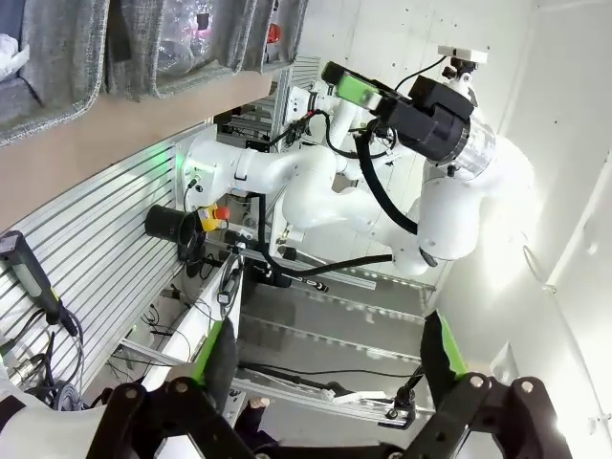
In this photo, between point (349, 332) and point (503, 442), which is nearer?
point (503, 442)

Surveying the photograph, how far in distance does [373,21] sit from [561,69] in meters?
1.89

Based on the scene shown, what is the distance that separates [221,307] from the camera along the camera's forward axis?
1139 millimetres

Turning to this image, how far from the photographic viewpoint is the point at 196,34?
40.9cm

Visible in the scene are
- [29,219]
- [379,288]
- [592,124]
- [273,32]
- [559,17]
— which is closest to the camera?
[29,219]

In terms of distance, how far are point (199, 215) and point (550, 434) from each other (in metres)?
1.02

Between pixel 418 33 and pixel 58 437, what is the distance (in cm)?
379.6

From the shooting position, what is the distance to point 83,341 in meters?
0.59

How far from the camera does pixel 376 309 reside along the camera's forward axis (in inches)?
151.07

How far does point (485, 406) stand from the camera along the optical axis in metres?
0.09

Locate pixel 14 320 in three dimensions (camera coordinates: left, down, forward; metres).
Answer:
(0.455, 0.132, 0.382)

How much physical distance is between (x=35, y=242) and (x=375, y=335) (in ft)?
11.16

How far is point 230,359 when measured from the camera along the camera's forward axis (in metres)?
0.13

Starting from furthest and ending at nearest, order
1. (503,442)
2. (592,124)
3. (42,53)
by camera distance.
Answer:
(592,124), (42,53), (503,442)

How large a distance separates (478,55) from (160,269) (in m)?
0.89

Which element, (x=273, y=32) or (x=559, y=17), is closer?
(x=273, y=32)

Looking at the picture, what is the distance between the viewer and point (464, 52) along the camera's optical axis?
1.114 ft

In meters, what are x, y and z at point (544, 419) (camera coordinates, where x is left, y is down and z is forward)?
(-0.066, 0.052, 0.072)

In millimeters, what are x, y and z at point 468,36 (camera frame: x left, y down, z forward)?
(-1613, -2024, 2884)

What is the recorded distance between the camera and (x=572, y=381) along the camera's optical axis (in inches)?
54.58

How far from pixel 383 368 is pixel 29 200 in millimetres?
3340

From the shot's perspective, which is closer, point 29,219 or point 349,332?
point 29,219

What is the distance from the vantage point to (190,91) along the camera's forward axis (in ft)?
1.80
